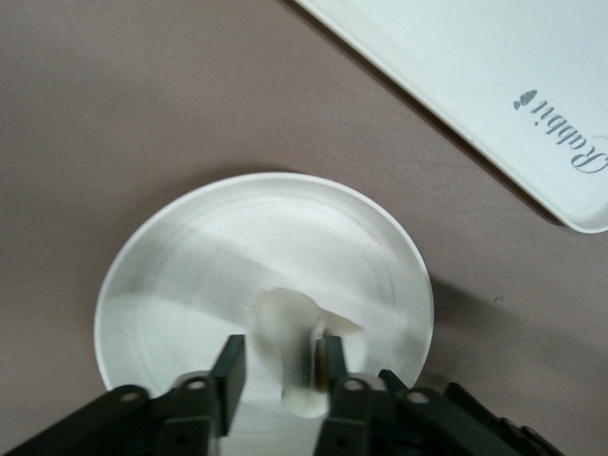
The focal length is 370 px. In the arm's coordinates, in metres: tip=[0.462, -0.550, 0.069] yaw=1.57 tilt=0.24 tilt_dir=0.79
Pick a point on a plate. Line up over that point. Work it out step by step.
Plate: pixel (219, 246)
Where the gripper would land: (283, 371)
Offset right in the image ≈ -0.028 m
Offset up in the image ≈ 0.042 m
Image right, in the arm's axes = (cos(yaw), sin(yaw)) = (cos(1.57), sin(1.57)) = (0.001, 1.000)
Image up, in the arm's axes = (-sin(yaw), cos(yaw)) = (-1.000, 0.001)
Move = offset right × image right + offset up × image up = -0.028 × (0.001, 1.000) + 0.042 × (-1.000, 0.001) = (-0.042, -0.028) m
New position = tip + move = (0.462, -0.550) + (-0.042, -0.028) = (0.420, -0.578) m
Length of the move = √((-0.042)² + (-0.028)²) = 0.050 m
Lined up to begin with (within 0.02 m)? 0.050 ≥ 0.02, so no
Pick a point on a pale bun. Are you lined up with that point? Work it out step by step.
Pale bun: pixel (285, 342)
Where the gripper would land: (283, 371)
Offset right in the image ≈ 0.001 m
Offset up in the image ≈ 0.020 m
Image right, in the arm's axes = (cos(yaw), sin(yaw)) = (cos(1.57), sin(1.57)) = (0.001, 1.000)
Image up, in the arm's axes = (-sin(yaw), cos(yaw)) = (-1.000, 0.001)
Move = offset right × image right + offset up × image up = 0.001 × (0.001, 1.000) + 0.020 × (-1.000, 0.001) = (-0.020, 0.001) m
New position = tip + move = (0.462, -0.550) + (-0.020, 0.001) = (0.442, -0.549) m
Length of the move = √((-0.020)² + 0.001²) = 0.02002 m
Lined up (within 0.02 m)? 0.02002 ≥ 0.02, so no
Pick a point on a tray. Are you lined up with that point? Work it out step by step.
Tray: pixel (475, 67)
Where the gripper would land: (283, 371)
Offset right in the image ≈ 0.121 m
Offset up in the image ≈ 0.138 m
Image right, in the arm's axes = (cos(yaw), sin(yaw)) = (cos(1.57), sin(1.57)) = (0.001, 1.000)
Image up, in the arm's axes = (-sin(yaw), cos(yaw)) = (-1.000, 0.001)
Move = offset right × image right + offset up × image up = 0.121 × (0.001, 1.000) + 0.138 × (-1.000, 0.001) = (-0.138, 0.121) m
New position = tip + move = (0.462, -0.550) + (-0.138, 0.121) = (0.324, -0.429) m
Length of the move = √((-0.138)² + 0.121²) = 0.184 m
Lined up (within 0.02 m)? 0.184 ≥ 0.02, so no
